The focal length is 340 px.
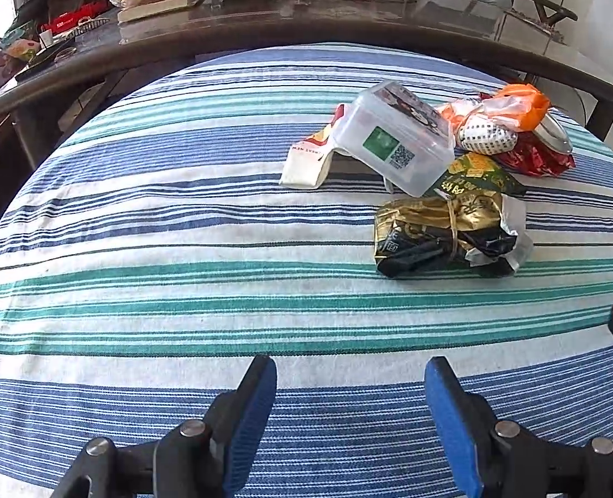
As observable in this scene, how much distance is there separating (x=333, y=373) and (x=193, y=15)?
578mm

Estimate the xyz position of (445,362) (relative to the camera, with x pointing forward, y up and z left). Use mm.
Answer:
(104, -39, -47)

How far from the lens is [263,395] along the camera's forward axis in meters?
0.103

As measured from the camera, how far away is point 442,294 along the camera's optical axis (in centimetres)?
15.6

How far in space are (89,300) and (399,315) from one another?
159 mm

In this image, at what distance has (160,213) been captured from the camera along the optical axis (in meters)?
0.189

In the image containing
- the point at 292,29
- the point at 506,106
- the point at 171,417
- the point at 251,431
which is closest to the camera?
the point at 251,431

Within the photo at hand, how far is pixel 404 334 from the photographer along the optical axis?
0.469ft

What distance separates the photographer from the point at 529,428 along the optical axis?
0.111 metres

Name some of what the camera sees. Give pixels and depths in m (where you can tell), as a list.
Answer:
- orange plastic bag (515, 105): 0.170 m
- dark wooden counter (410, 22): 0.409 m
- clear plastic box (394, 139)
- green snack bag (477, 177): 0.193 m
- white-red wrapper (308, 161): 0.211 m
- crushed red can (543, 155): 0.208 m

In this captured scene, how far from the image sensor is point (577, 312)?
0.485 feet

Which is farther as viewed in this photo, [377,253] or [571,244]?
[571,244]

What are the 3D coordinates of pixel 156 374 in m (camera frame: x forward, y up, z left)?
(0.131, -0.053, 0.067)

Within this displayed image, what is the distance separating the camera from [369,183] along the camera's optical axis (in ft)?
0.682

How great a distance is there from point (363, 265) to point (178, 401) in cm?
10.8

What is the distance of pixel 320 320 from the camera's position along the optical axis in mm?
148

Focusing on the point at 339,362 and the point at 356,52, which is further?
the point at 356,52

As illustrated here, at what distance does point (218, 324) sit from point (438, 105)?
27.8 centimetres
